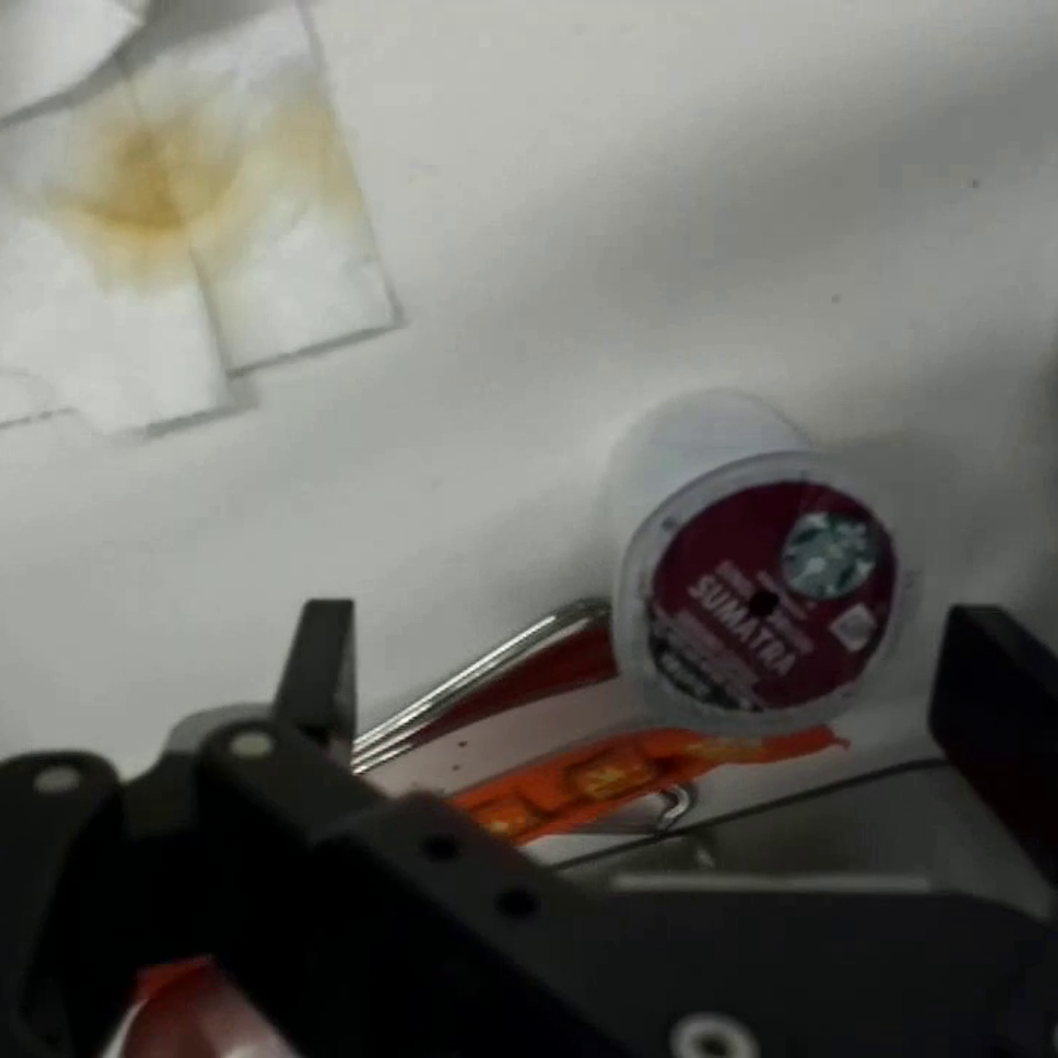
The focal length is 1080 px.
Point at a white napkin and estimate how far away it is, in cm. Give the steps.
Position in the image: (155, 254)
Edge pixels: (55, 107), (152, 423)
Span in the image = √((152 - 55)² + (423 - 107)²) = 331 px
True span ≈ 5.4 cm
Depth = focal length × true span / span in the image = 1080 × 5.4 / 331 = 17.6 cm
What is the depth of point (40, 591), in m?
0.219
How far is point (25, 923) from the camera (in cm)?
8.8
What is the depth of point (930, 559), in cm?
21.3
